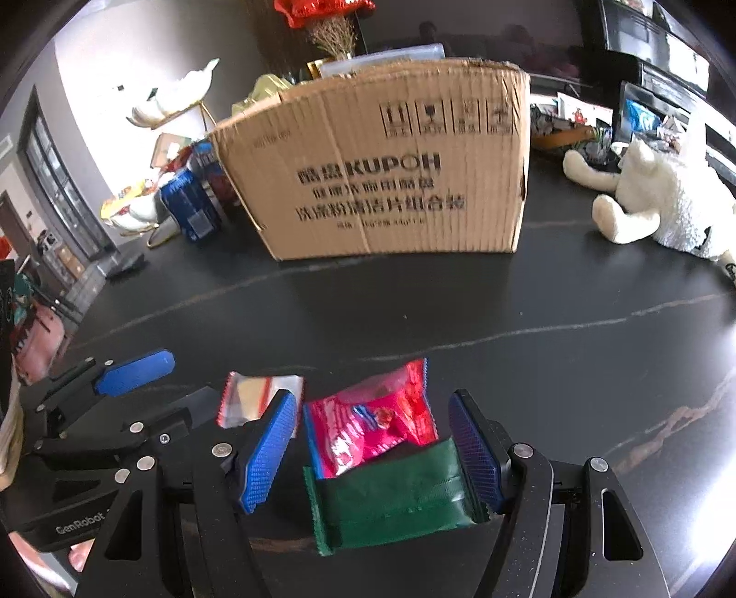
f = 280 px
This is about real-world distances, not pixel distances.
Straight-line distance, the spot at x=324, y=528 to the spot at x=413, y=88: 251 mm.
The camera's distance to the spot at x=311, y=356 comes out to 201 mm.
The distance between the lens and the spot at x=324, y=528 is 119 mm.
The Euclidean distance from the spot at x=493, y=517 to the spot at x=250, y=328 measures 229 mm.
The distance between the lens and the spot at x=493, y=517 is 113 mm.
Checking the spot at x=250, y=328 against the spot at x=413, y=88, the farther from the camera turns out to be the spot at x=250, y=328.
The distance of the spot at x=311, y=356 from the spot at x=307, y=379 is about 19 mm.
